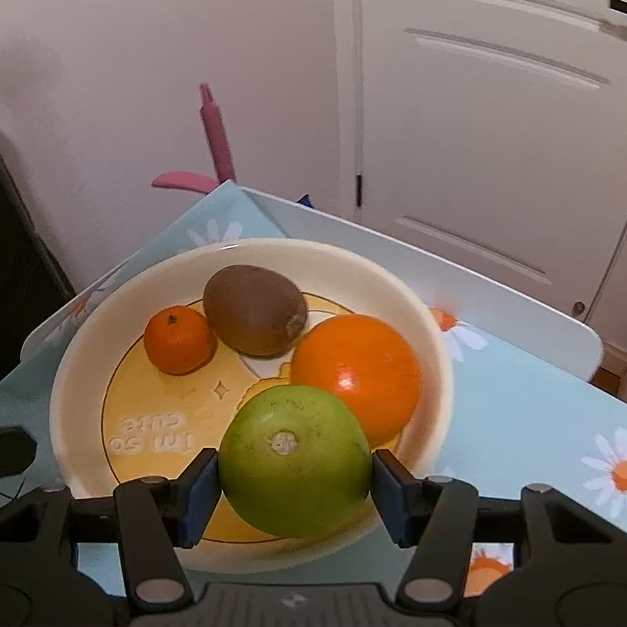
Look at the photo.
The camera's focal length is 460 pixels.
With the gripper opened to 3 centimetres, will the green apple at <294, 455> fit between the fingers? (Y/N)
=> N
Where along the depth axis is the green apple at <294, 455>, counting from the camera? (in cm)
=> From where the picture was taken, the green apple at <294, 455> is about 12.1 centimetres away.
